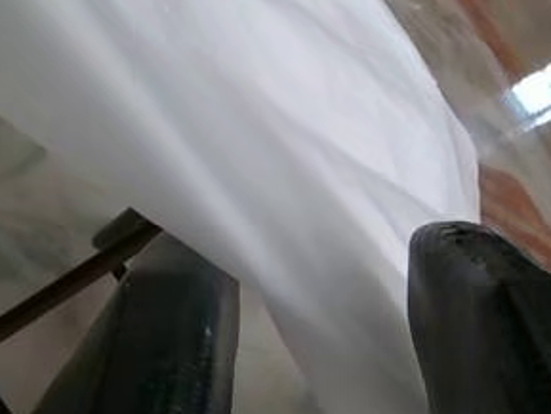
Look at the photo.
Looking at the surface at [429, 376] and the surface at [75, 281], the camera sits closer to the surface at [429, 376].
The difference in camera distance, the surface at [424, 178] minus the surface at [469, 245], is 6.7 cm.
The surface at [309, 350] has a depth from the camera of 9.7 cm.
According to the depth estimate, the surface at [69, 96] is 8.0 cm from the camera.
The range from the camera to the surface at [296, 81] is 12.8 cm.
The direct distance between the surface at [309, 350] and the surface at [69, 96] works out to 4.2 cm.
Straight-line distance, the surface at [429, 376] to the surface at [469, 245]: 1.5 cm.
